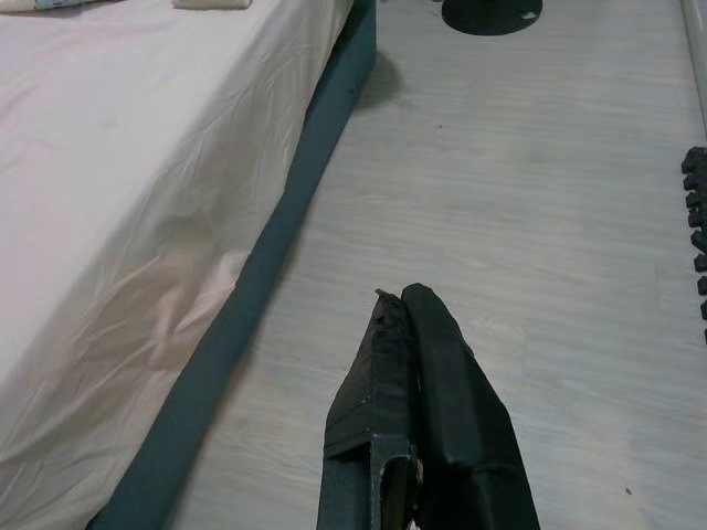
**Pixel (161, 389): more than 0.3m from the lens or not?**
Yep.

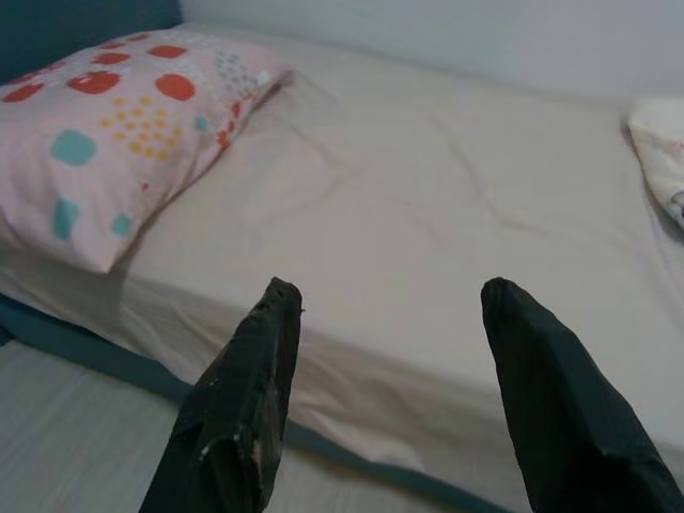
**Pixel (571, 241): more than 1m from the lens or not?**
Nope.

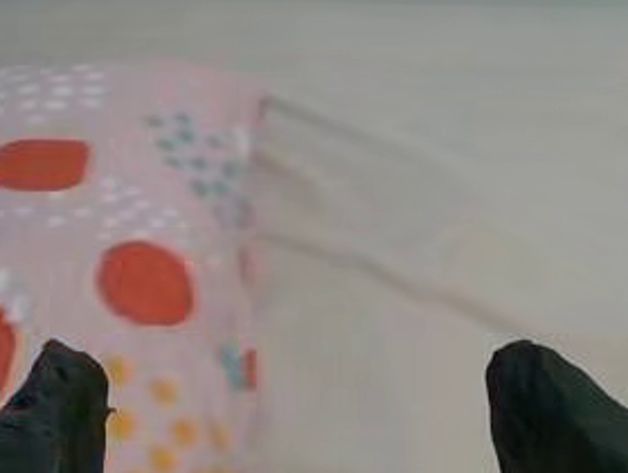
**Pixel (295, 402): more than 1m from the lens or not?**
Nope.

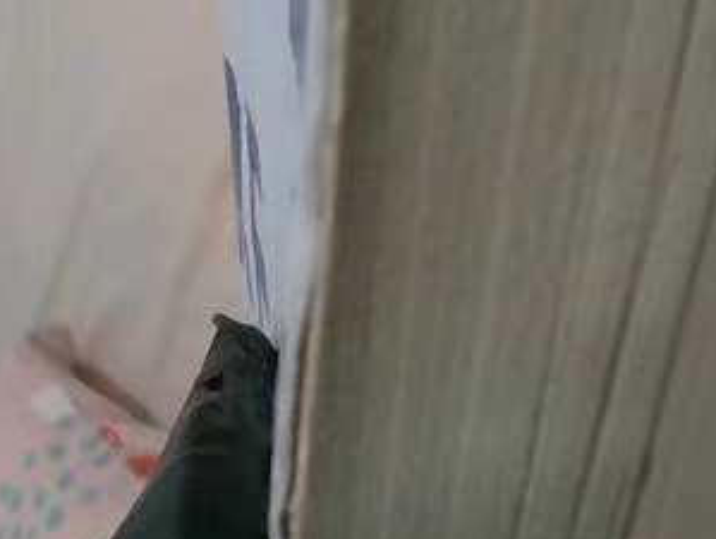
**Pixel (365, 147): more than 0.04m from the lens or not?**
Yep.

